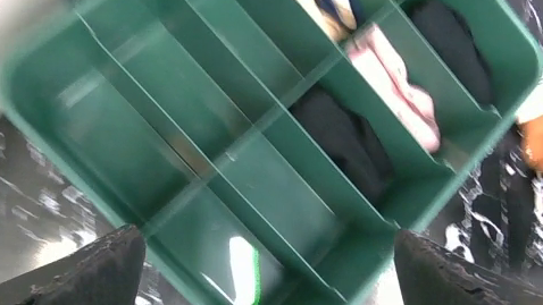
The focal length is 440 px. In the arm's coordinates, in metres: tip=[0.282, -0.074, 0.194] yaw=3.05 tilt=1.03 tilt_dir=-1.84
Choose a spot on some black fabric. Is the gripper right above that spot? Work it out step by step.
Black fabric: at (344, 135)
Where the gripper would land: (199, 237)
Gap right in the picture ≈ 0.094 m
Gap up in the picture ≈ 0.073 m
Picture right, in the arm's axes = (cos(yaw), sin(yaw)) = (cos(3.05), sin(3.05)) = (-0.996, 0.091)
Picture up, in the arm's axes = (-sin(yaw), cos(yaw)) = (-0.091, -0.996)
Move = gap right * picture right + gap up * picture up = 0.094 * (-0.996, 0.091) + 0.073 * (-0.091, -0.996) = (-0.100, -0.064) m
Goal = tip + move = (0.282, -0.074) + (-0.100, -0.064) = (0.182, -0.138) m
Length of the move = sqrt((-0.100)^2 + (-0.064)^2) = 0.119 m
Lined up (within 0.02 m)? 0.119 >= 0.02, so no
